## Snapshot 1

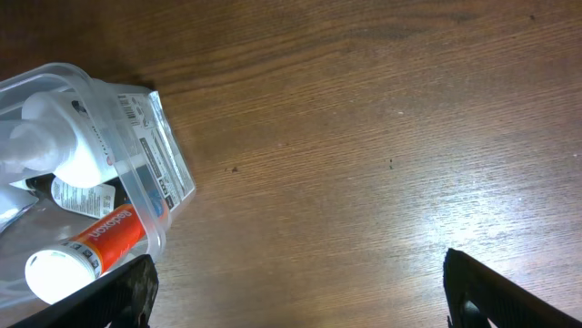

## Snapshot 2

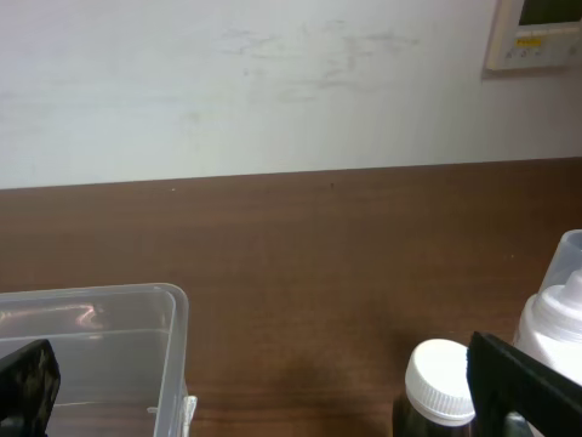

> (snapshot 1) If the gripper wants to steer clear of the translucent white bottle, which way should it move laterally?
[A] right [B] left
A
